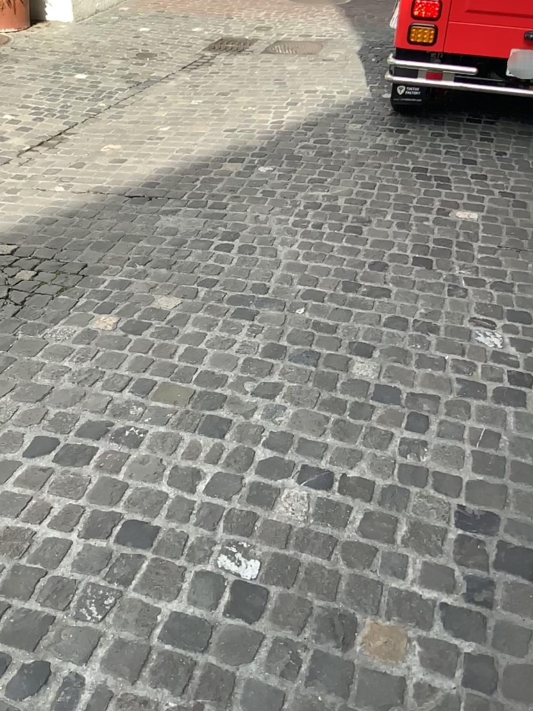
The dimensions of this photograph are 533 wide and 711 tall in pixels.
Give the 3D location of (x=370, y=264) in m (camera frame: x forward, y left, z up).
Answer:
(3.14, -0.44, 0.38)

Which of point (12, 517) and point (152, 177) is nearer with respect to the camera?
point (12, 517)

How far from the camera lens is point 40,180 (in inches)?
160

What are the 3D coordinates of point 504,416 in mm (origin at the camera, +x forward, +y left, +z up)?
(2327, -736, -187)

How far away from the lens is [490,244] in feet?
11.0

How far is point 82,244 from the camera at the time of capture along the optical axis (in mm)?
3346

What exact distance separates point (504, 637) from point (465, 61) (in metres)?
3.36

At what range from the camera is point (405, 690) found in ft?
5.17

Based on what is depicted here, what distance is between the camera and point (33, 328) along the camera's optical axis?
8.98 feet

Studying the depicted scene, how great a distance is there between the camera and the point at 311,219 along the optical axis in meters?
3.51

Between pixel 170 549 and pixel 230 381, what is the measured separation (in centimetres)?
71

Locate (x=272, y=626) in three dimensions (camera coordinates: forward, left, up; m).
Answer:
(1.69, -0.01, -0.60)

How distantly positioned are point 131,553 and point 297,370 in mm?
882

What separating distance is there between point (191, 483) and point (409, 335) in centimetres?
105

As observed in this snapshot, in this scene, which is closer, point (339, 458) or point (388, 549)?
point (388, 549)

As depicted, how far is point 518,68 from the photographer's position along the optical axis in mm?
4030

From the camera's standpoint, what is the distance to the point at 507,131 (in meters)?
4.68

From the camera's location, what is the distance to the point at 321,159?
4.20 meters

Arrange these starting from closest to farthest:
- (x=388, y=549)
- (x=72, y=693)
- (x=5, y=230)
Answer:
(x=72, y=693) < (x=388, y=549) < (x=5, y=230)

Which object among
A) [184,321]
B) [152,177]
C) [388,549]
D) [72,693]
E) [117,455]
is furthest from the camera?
[152,177]

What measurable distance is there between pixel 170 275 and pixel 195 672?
1.78 meters

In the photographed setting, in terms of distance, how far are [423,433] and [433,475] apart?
0.58 ft
